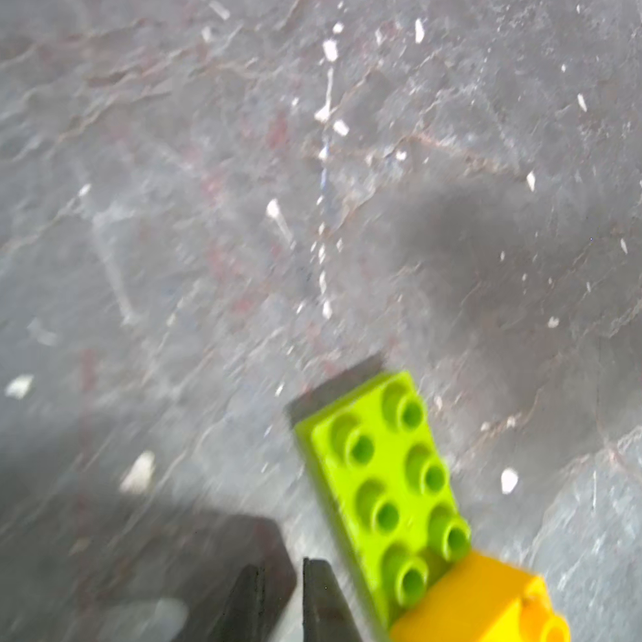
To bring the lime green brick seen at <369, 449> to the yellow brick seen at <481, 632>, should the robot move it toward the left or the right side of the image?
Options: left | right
right

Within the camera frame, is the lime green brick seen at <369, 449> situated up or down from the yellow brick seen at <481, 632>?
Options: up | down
up

